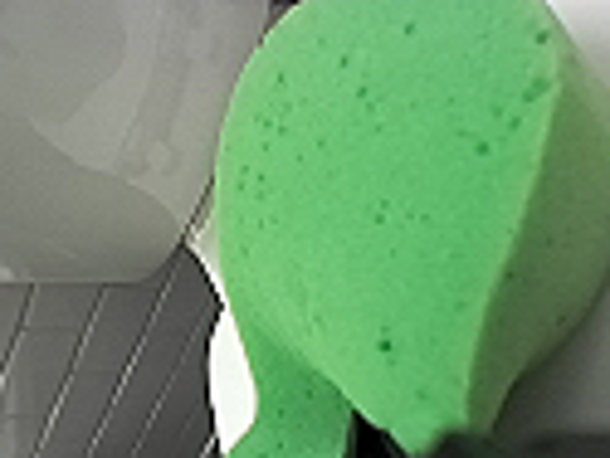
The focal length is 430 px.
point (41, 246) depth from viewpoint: 0.319m.
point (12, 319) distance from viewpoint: 0.535m.
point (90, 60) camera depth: 0.272m.
